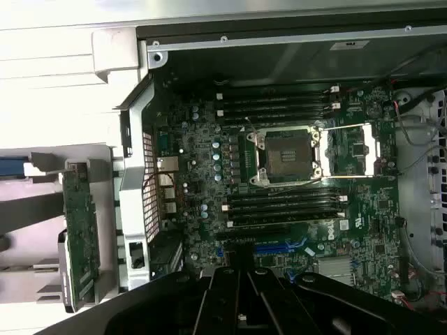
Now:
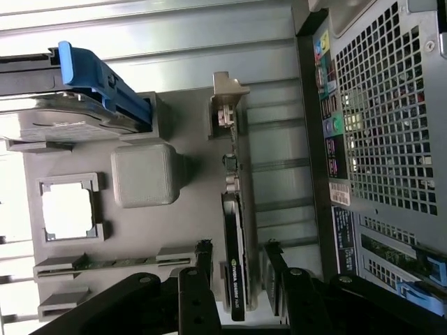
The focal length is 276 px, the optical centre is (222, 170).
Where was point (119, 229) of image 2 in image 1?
[15, 243]
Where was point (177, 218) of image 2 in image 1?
[57, 237]
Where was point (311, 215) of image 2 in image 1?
hidden
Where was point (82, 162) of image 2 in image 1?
out of view
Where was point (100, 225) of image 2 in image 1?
[1, 240]
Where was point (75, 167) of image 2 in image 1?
out of view
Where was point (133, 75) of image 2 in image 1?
[31, 131]
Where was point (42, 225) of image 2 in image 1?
out of view
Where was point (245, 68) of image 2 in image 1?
hidden
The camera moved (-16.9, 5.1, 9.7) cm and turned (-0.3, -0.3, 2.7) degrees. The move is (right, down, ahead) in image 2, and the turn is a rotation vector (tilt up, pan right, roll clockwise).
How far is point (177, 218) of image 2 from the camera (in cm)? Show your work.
Same point in image 1: (57, 237)
Lens distortion: small
Corrected for the turn = (57, 237) rotated by (0.3, 0.3, -2.7) degrees = (62, 243)
Shift in x = 62 − 177 = -115 px
Pixels from centre = 62 − 222 = -160 px
Depth = (focal length × move right − pixels from centre × move ahead) ÷ shift = (276 × (-16.9) − (-160) × 9.7) ÷ (-115) = (-4664.4 − (-1552)) ÷ (-115) = -3112.4 ÷ (-115) = 27.1 cm
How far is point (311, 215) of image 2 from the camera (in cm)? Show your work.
Same point in image 1: hidden, so can't triangulate
Depth by eye ≈ 26.8 cm
